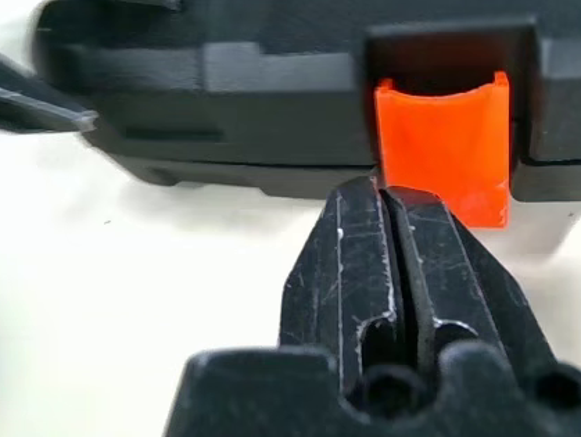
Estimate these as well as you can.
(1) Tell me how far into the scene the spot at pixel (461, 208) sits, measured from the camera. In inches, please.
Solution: 5.1 inches
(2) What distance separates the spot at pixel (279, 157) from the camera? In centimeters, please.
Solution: 15.1 centimeters
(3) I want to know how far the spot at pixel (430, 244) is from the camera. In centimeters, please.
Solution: 7.5 centimeters
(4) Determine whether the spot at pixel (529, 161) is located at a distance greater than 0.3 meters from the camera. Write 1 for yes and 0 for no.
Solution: 0
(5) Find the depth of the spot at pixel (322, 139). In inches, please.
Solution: 5.4 inches
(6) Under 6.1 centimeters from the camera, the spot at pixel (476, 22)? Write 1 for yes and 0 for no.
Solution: 0
